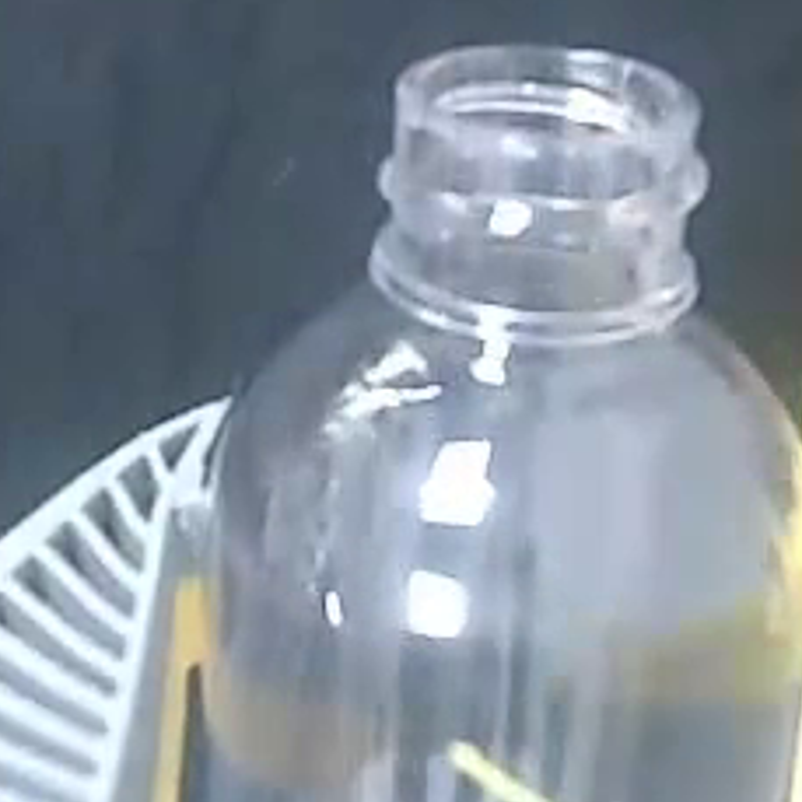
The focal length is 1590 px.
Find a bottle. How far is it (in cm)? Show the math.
Location: (506, 604)
Endpoints: (211, 572), (796, 572)
Size in the image = 796 − 211 = 585 px
Real size ≈ 4.0 cm
Depth = focal length × real size / size in the image = 1590 × 4.0 / 585 = 10.9 cm
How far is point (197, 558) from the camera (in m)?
0.113
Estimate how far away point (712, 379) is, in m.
0.113
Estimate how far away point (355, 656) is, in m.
0.104
